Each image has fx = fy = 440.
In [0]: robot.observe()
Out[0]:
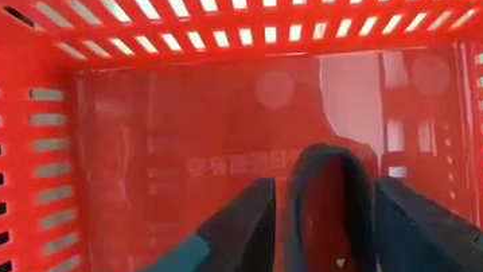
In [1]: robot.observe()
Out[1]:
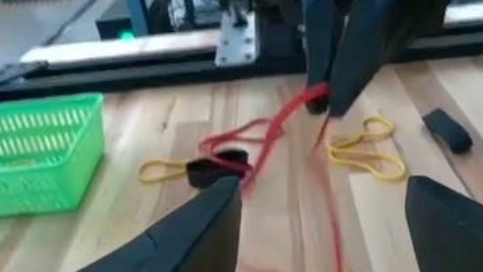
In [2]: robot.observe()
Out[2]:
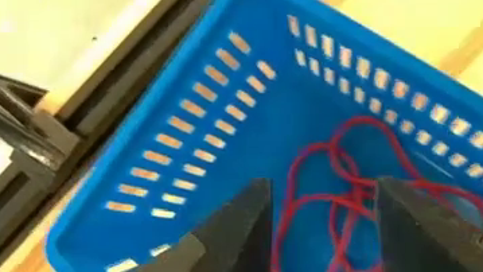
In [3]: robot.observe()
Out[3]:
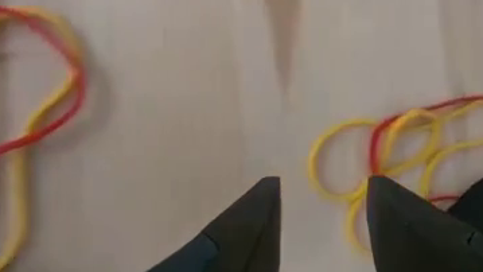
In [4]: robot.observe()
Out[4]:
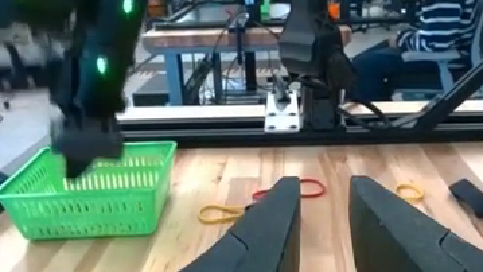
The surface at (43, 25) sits 0.356 m from the camera.
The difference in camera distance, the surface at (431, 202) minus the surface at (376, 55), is -1.291 m.
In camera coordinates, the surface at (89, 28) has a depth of 0.374 m.
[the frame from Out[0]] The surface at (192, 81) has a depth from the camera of 0.134 m.
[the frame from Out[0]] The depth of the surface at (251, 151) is 0.135 m.
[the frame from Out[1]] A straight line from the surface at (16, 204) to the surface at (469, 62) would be 0.498 m long.
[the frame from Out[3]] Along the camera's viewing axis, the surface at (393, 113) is 0.168 m out.
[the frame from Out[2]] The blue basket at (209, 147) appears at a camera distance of 0.175 m.
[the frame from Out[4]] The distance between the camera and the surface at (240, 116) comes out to 0.687 m.
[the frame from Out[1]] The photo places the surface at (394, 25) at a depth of 0.149 m.
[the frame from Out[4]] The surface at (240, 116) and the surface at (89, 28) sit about 0.342 m from each other.
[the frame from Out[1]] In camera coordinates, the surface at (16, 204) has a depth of 0.379 m.
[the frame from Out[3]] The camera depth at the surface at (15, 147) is 0.143 m.
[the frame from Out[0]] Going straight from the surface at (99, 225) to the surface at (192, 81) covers 0.052 m.
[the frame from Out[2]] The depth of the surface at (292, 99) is 0.180 m.
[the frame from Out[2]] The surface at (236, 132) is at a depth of 0.182 m.
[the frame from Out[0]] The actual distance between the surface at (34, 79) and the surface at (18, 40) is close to 0.015 m.
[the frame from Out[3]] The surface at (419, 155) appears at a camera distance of 0.170 m.
